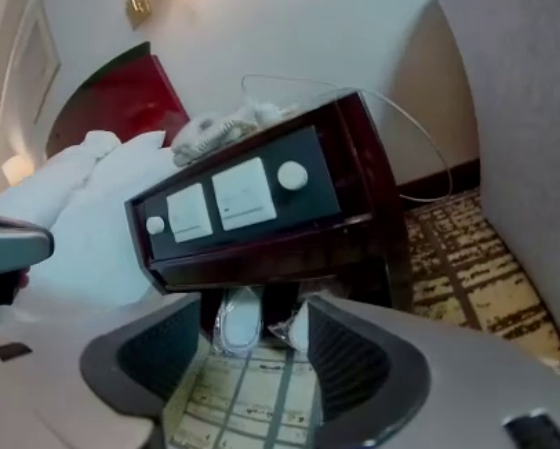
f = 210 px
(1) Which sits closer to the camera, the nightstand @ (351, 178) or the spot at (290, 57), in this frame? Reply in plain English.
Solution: When the nightstand @ (351, 178) and the spot at (290, 57) are compared by distance to the camera, the closer is the nightstand @ (351, 178).
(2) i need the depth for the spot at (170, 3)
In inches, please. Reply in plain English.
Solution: In this image, the depth of the spot at (170, 3) is roughly 17.5 inches.
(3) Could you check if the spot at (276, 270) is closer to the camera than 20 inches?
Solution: Yep.
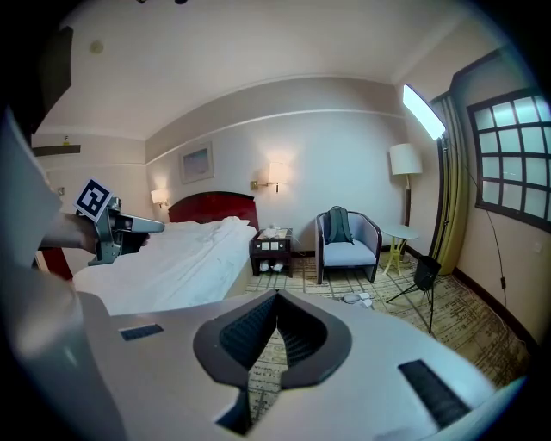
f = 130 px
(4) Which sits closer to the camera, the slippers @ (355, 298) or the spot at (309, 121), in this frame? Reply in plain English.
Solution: When the slippers @ (355, 298) and the spot at (309, 121) are compared by distance to the camera, the closer is the slippers @ (355, 298).
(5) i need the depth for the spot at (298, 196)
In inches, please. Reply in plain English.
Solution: In this image, the depth of the spot at (298, 196) is roughly 73.3 inches.
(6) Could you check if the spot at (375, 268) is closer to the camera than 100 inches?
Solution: Yep.
